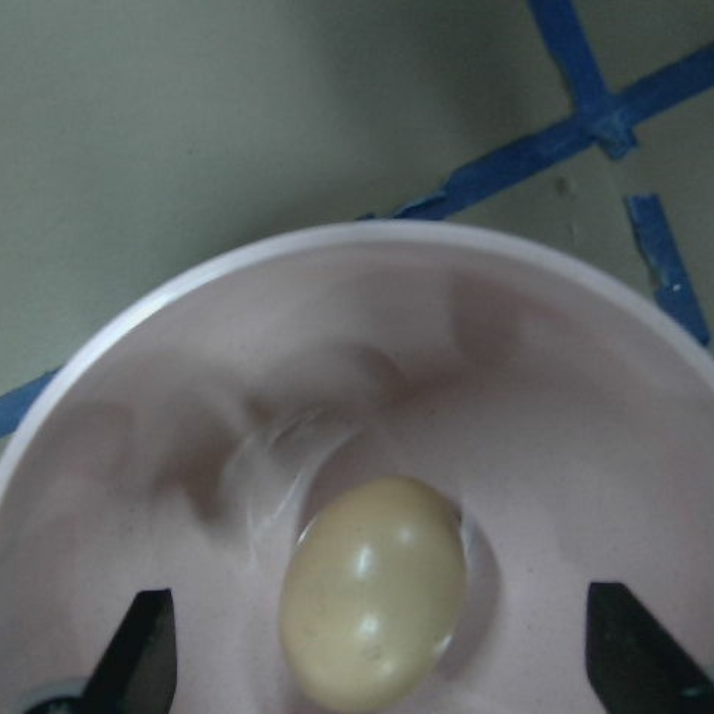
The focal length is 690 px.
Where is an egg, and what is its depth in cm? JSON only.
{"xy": [374, 588], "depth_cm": 15.4}
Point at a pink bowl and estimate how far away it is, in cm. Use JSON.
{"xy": [513, 372], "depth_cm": 15.9}
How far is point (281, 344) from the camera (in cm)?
16.0
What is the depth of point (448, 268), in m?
0.126
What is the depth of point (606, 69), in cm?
17.1
